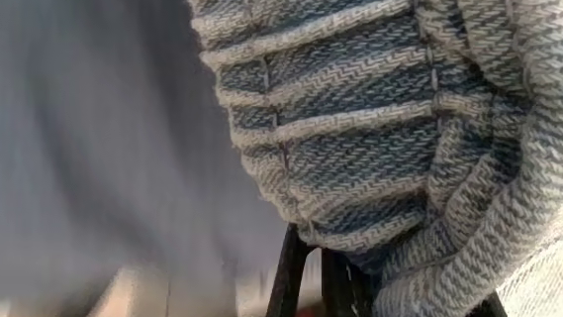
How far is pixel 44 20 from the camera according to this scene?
0.15 metres

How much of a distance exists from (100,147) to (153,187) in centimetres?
1.9

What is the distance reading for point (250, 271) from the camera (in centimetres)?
21.5

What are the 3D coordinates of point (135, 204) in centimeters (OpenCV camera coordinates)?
(-3.9, 1.3, 17.6)

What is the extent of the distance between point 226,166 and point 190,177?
1.1 cm

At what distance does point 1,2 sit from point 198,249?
8.6 centimetres

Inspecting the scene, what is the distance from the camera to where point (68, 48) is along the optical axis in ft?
0.51

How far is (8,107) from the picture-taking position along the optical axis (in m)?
0.15

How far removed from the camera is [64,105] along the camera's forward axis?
15.7cm

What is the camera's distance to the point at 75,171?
16.4cm

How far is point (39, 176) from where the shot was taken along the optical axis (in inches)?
6.31

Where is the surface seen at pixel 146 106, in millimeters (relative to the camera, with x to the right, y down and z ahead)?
(-34, -13, 167)

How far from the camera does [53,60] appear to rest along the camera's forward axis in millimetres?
153

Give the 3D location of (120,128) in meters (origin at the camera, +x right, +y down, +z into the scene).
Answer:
(-0.040, -0.007, 0.166)

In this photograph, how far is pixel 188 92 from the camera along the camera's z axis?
171 millimetres
